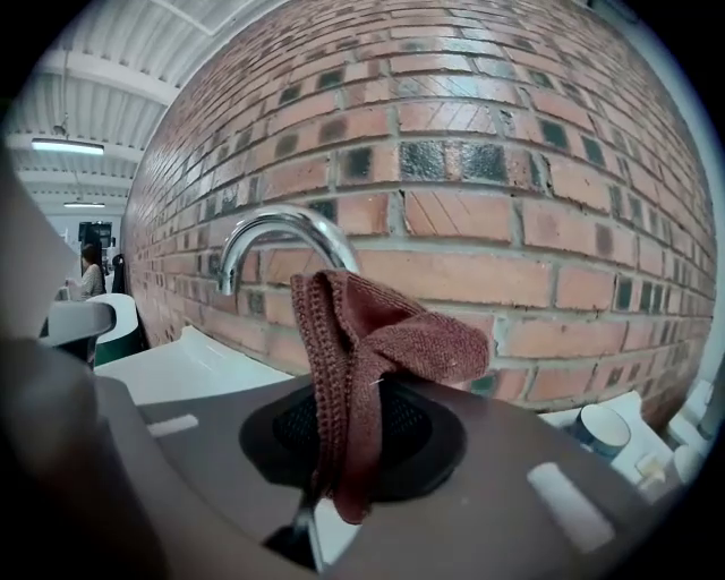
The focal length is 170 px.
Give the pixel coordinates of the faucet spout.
281,214
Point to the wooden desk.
I don't see any wooden desk in this image.
